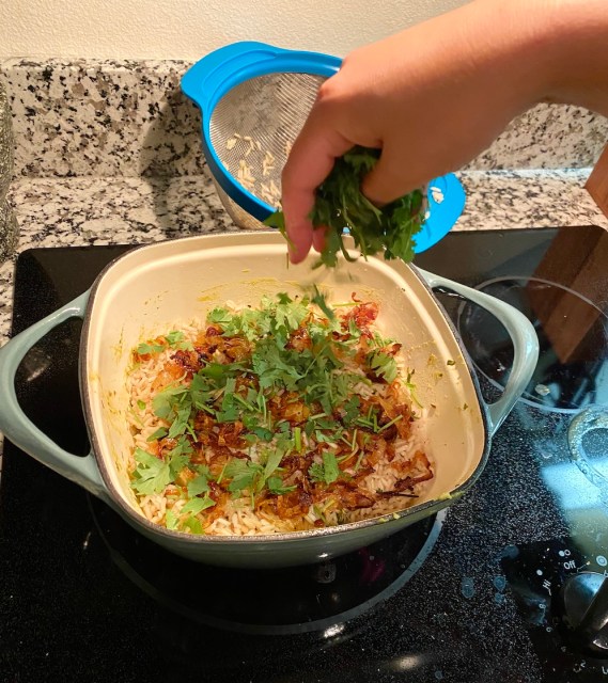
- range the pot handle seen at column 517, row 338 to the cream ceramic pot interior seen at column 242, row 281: 201 millimetres
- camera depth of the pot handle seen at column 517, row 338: 522 millimetres
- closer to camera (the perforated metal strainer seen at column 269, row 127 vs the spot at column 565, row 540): The spot at column 565, row 540
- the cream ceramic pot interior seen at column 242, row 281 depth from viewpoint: 617 millimetres
